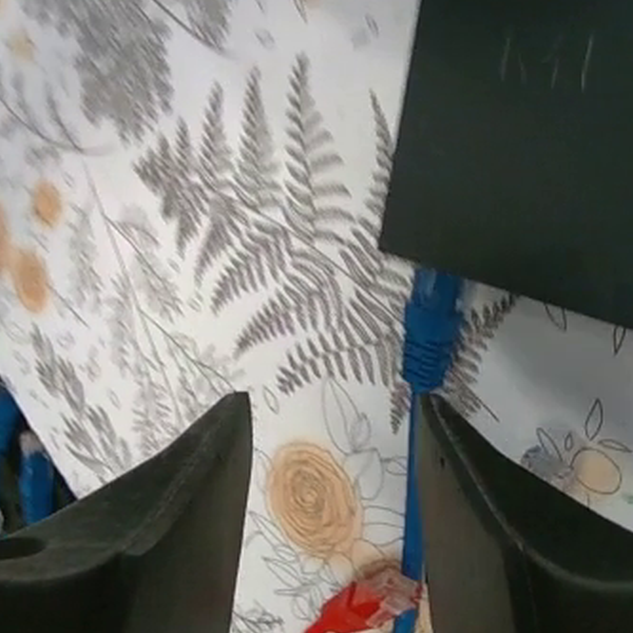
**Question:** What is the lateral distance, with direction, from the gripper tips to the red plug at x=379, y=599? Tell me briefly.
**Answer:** 1.3cm right, more or less.

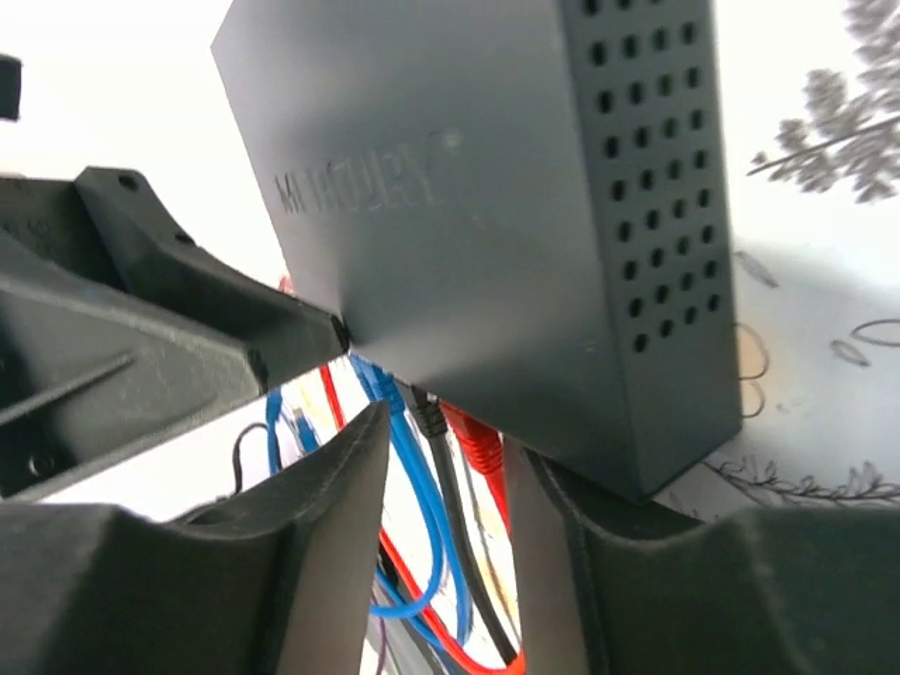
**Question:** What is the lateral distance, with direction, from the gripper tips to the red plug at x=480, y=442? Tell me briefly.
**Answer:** 0.9cm right, more or less.

